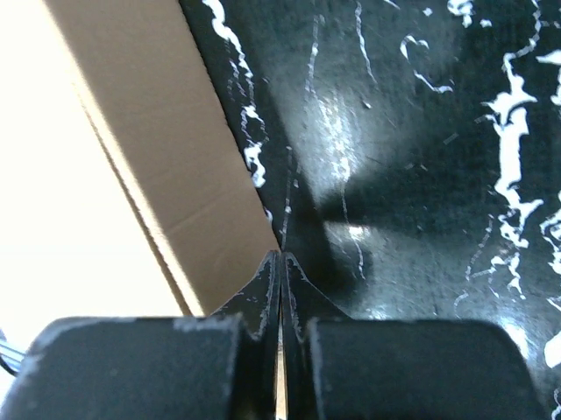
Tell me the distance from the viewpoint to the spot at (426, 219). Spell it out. One hundred thirty-eight millimetres.
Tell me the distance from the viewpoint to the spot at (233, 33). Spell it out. One hundred forty-four millimetres.
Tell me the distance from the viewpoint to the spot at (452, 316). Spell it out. One hundred fifty millimetres.
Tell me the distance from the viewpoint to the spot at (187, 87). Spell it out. One hundred thirty-eight millimetres.
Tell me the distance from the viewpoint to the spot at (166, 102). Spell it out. One hundred twenty-seven millimetres.
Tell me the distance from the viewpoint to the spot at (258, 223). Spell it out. One hundred sixty-four millimetres.
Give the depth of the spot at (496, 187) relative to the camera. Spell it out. One hundred twenty millimetres.
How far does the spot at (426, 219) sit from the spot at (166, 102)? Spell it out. One hundred ten millimetres.
